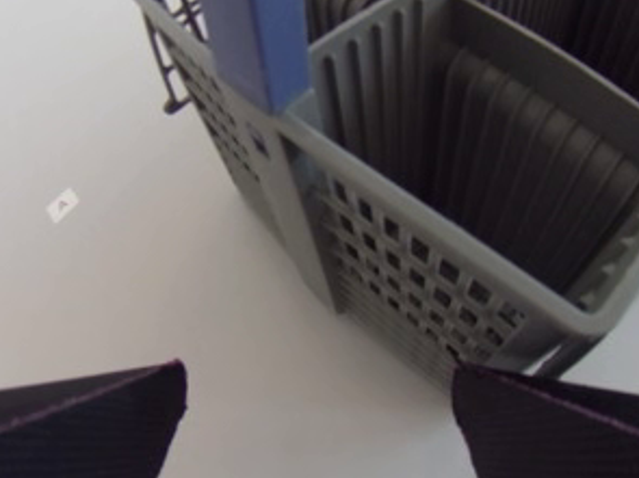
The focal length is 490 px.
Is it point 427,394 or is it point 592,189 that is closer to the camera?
point 592,189

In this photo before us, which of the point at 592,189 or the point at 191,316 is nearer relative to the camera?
the point at 592,189

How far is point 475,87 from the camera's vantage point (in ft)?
0.45

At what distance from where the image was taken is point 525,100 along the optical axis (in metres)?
0.13

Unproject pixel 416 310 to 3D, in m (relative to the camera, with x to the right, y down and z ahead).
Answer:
(0.024, 0.018, 0.118)

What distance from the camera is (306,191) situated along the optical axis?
0.12 metres

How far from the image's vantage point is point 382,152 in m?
0.15

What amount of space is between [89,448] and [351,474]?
12.0 centimetres

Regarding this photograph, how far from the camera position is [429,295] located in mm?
104

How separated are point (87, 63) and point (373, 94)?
25.0 centimetres

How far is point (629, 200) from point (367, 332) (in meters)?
0.11

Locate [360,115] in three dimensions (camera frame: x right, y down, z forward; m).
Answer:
(0.011, -0.034, 0.132)

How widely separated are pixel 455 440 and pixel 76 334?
168 mm

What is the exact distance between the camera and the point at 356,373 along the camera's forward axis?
0.18 m

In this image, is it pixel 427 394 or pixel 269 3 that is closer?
pixel 269 3

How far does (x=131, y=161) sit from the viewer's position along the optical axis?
24.4 cm

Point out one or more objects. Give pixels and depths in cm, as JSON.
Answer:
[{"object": "basket", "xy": [514, 111], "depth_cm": 13.1}, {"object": "small white marker", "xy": [61, 204], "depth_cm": 23.8}]

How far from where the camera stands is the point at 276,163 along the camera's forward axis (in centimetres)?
11.3
